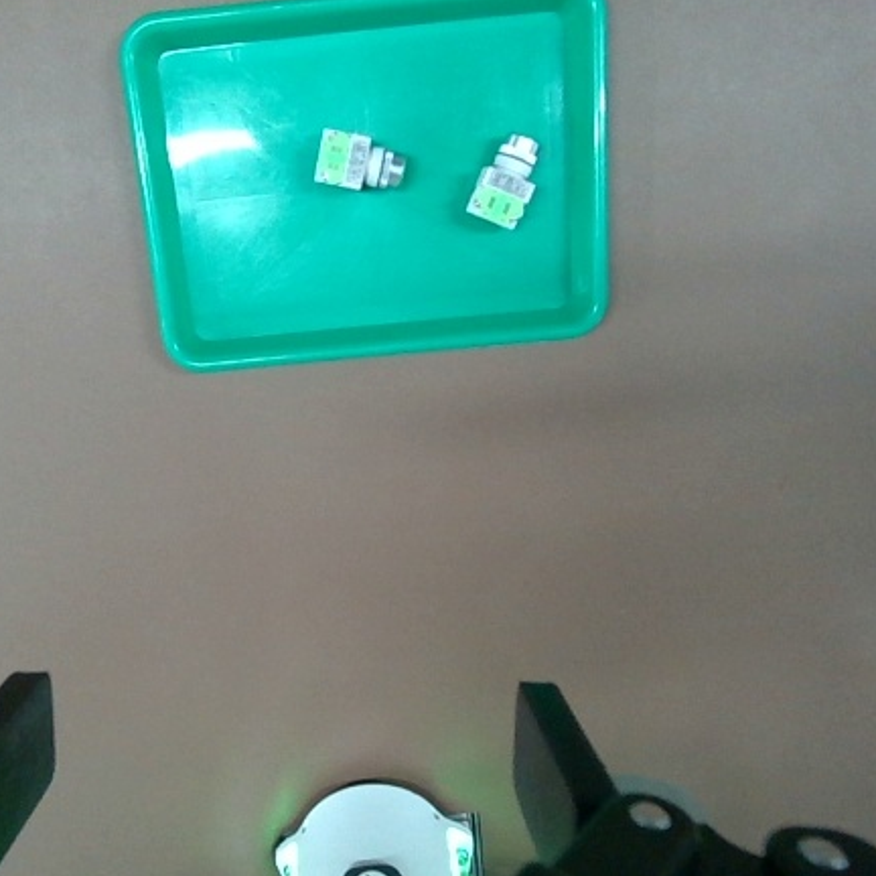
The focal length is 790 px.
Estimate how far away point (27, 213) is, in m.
0.595
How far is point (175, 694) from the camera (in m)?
0.710
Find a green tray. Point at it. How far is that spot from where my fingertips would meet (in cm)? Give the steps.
Where the fingertips would meet: pixel (285, 727), depth ≈ 16.4 cm
Green tray: pixel (280, 268), depth ≈ 60.6 cm
Forward = object depth - fingertip depth = 60.6 - 16.4 = 44.2 cm
Right of the fingertips ≈ -3.1 cm
Down from the fingertips ≈ -18.7 cm
Straight-line distance = sqrt(forward^2 + right^2 + down^2) = sqrt(44.2^2 + (-3.1)^2 + (-18.7)^2) = 48.1 cm
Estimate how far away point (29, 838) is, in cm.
75.4
